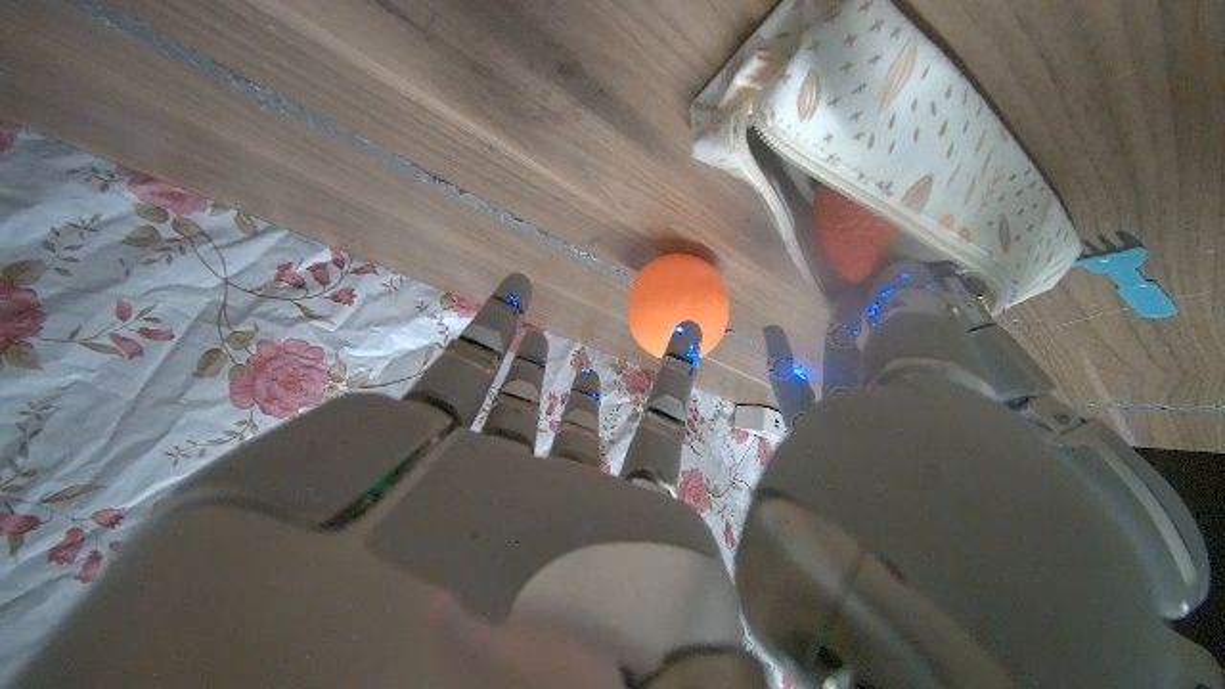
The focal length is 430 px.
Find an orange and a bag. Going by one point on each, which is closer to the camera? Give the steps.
Orange: at (678, 293), depth ≈ 28.8 cm
Bag: at (839, 104), depth ≈ 13.3 cm
Depths: 13.3 < 28.8
Answer: bag
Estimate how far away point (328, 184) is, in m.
0.33
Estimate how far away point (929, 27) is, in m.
0.14
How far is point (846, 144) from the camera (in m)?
0.14
